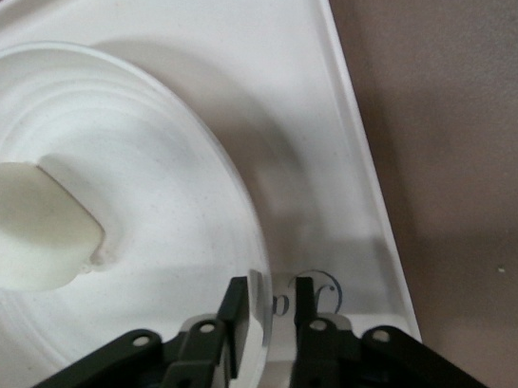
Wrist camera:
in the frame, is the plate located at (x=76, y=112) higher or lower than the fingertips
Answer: Higher.
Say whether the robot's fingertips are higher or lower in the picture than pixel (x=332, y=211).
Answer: Lower.
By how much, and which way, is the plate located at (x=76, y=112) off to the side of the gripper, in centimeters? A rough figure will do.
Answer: Left: 9 centimeters.
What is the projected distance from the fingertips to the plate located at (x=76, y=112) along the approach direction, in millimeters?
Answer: About 15 millimeters.
